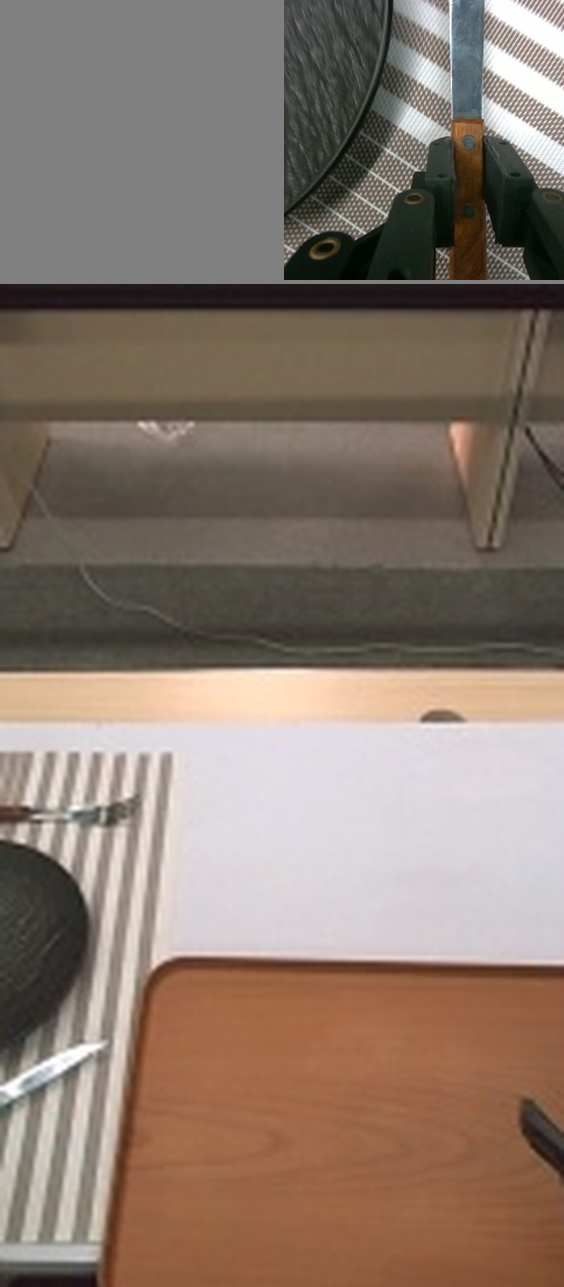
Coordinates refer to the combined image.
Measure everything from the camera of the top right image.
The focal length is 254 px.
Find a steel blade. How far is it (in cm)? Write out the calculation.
Pixel: (467, 58)
Edge pixels: (451, 59), (482, 59)
Apparent size = 482 - 451 = 31 px
Physical size ≈ 1.2 cm
Depth = focal length * physical size / apparent size = 254 * 1.2 / 31 = 9.8 cm
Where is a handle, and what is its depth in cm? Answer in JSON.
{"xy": [468, 193], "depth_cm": 9.4}
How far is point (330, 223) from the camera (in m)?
0.128
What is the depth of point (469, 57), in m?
0.099
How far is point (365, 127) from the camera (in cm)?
12.8
